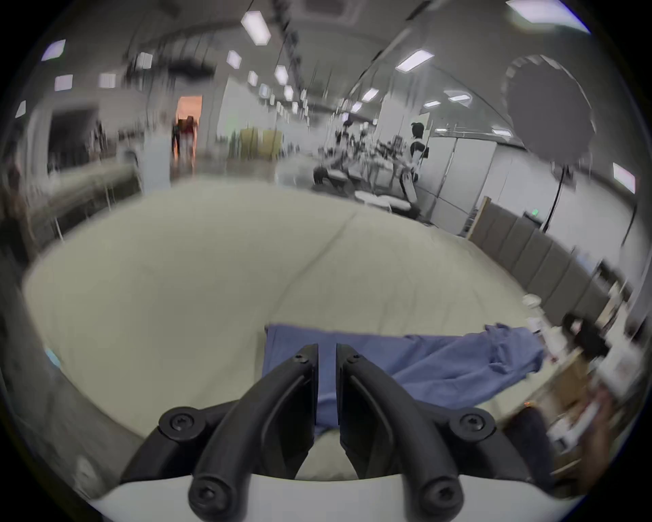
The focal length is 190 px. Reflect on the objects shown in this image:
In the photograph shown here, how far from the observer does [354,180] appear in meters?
4.645

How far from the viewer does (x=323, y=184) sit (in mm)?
3742

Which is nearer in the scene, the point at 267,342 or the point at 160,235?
the point at 267,342

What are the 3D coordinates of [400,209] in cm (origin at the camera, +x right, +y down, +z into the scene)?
(104.0, -72.1, 250.6)

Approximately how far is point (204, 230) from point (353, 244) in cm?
42.5

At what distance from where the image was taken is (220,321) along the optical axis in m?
0.239

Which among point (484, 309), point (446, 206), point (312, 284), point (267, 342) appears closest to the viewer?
point (267, 342)

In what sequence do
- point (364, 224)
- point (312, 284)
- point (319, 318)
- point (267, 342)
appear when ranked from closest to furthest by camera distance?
point (267, 342) < point (319, 318) < point (312, 284) < point (364, 224)

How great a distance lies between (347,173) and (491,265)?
428.9 centimetres

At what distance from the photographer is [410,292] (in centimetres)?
43.2

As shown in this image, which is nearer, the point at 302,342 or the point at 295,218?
the point at 302,342

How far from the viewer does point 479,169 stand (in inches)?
82.55

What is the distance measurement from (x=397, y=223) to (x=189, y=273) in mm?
937

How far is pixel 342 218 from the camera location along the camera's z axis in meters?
0.780

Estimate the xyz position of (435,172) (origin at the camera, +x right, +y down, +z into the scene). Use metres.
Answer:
(2.179, -1.783, 3.207)

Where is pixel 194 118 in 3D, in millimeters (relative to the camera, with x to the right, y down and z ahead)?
(-4675, -5047, 4492)

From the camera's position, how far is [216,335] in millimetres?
217

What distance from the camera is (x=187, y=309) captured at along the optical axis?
0.234 m

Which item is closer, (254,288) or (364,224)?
(254,288)

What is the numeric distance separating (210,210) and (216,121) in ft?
22.773

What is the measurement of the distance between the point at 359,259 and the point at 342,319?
22.7 centimetres

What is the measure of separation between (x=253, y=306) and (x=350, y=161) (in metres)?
5.211

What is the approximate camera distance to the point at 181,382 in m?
0.147
